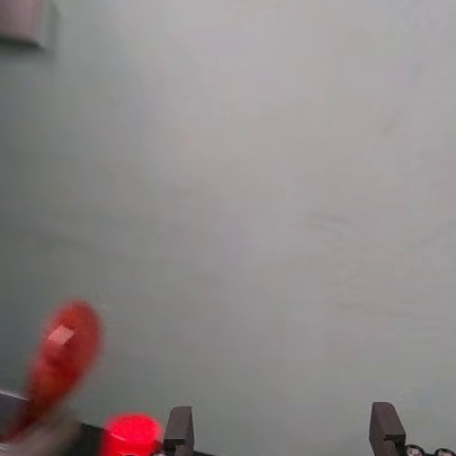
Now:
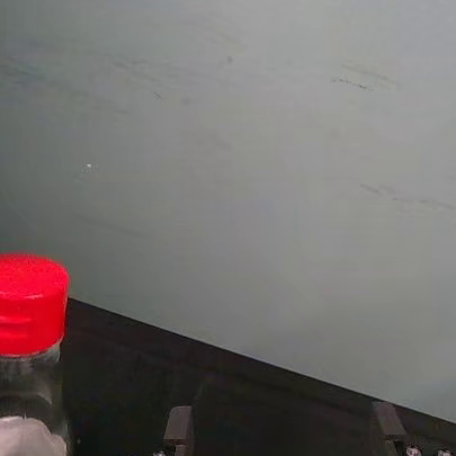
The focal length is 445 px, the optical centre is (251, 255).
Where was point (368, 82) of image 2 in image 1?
[332, 224]
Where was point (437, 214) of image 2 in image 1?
[405, 322]
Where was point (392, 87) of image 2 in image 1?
[351, 226]
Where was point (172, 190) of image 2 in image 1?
[180, 323]
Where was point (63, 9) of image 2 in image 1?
[86, 189]
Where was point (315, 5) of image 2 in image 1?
[283, 172]
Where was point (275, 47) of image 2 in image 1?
[256, 204]
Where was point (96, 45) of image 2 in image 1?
[113, 213]
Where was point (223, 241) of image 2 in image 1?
[227, 362]
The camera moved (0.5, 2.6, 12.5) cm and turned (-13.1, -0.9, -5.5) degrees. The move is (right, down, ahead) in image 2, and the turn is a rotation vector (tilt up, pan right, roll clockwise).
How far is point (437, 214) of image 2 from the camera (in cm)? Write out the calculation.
Same point in image 1: (405, 322)
Lens distortion: small
Without the rotation = (405, 322) rotated by (13.1, 0.9, 5.5) degrees = (409, 235)
Disparity in x = 409 − 437 = -28 px
Pixels from centre = 409 − 251 = 158 px
Depth = (focal length × move right − pixels from centre × move ahead) ÷ disparity = (445 × 0.5 − 158 × 12.5) ÷ (-28) = (222.5 − 1975) ÷ (-28) = -1752.5 ÷ (-28) = 62.6 cm
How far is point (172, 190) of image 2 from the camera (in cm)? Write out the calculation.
Same point in image 1: (180, 323)
Lens distortion: small
Without the rotation = (180, 323) rotated by (13.1, 0.9, 5.5) degrees = (186, 214)
Disparity in y = 214 − 190 = 24 px
Pixels from centre = 214 − 255 = -41 px
Depth = (focal length × move down − pixels from centre × move ahead) ÷ disparity = (445 × 2.6 − (-41) × 12.5) ÷ 24 = (1157 − (-512.5)) ÷ 24 = 1669.5 ÷ 24 = 69.6 cm
